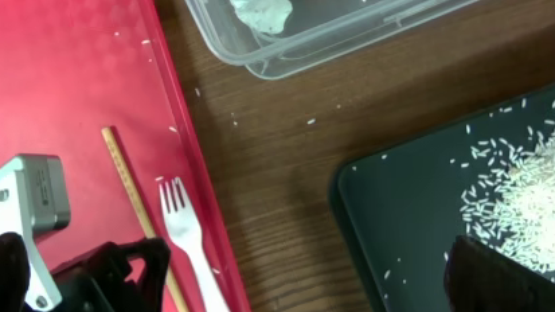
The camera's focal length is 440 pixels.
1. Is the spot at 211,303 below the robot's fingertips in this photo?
Yes
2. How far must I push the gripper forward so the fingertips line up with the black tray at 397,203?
Around 7.2 in
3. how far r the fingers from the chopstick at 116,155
Around 10.5 in
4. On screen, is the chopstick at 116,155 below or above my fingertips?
Above
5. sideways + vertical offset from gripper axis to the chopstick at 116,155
Left by 3.8 in and down by 4.5 in
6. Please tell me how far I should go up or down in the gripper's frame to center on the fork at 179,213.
Down by 5.8 in
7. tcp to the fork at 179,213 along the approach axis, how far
Around 7.6 in
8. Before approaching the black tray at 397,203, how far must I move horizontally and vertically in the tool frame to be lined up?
Right by 4.5 in and down by 5.1 in
